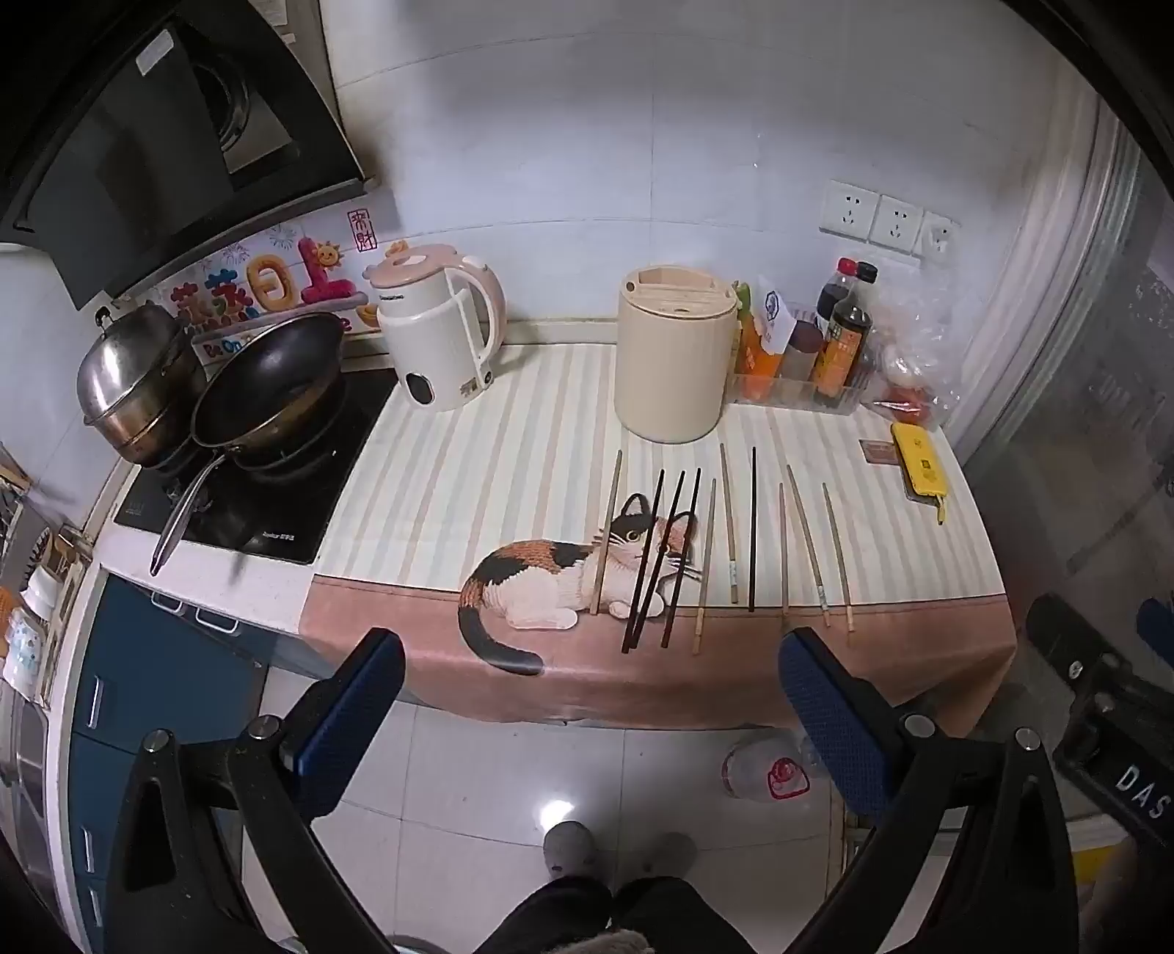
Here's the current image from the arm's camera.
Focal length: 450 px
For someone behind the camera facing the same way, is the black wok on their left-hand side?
yes
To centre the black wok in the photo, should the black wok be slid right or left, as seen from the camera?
right
